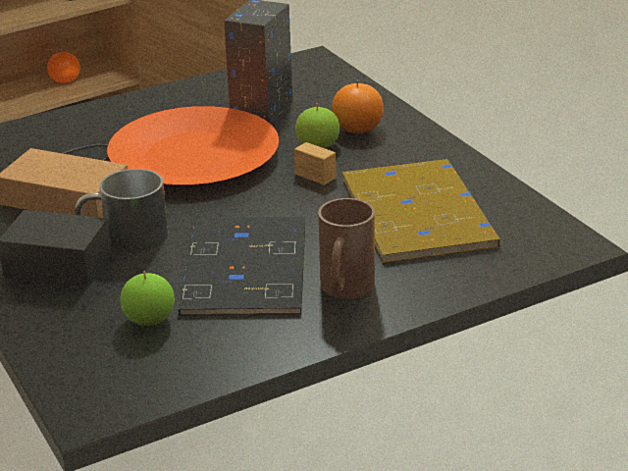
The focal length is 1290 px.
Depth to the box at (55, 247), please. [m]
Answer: 1.62
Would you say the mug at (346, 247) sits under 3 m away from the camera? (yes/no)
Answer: Yes
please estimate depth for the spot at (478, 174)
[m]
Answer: 1.87
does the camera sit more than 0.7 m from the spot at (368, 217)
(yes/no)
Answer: Yes
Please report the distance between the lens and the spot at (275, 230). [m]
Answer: 1.73
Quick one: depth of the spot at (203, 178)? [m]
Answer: 1.86
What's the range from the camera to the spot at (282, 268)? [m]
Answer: 1.65
